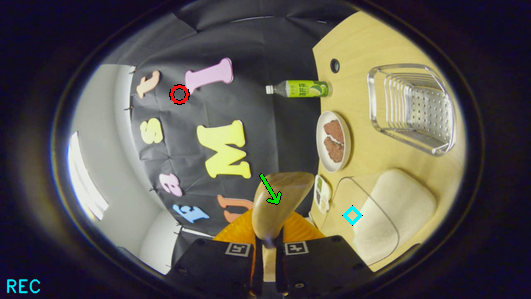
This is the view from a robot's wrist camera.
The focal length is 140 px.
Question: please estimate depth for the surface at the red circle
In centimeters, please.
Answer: 59cm

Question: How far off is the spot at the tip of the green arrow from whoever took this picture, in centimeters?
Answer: 7cm

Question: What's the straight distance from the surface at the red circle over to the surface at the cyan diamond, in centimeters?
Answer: 101cm

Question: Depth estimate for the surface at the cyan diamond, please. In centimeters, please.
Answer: 30cm

